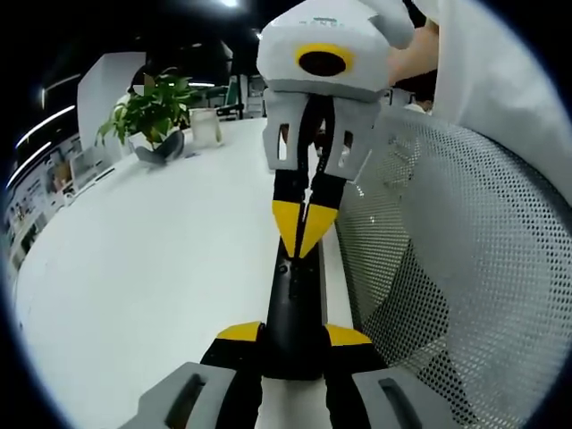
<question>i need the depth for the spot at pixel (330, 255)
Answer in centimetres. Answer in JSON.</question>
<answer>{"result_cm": 18.5}</answer>
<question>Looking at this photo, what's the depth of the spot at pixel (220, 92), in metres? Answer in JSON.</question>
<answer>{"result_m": 4.288}</answer>
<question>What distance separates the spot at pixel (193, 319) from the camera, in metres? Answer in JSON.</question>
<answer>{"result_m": 0.124}</answer>
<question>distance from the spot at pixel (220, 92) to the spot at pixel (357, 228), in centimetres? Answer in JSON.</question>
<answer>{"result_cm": 635.9}</answer>
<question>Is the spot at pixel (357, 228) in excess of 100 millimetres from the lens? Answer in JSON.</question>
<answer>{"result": true}</answer>
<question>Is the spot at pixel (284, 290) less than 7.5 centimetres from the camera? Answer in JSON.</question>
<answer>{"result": false}</answer>
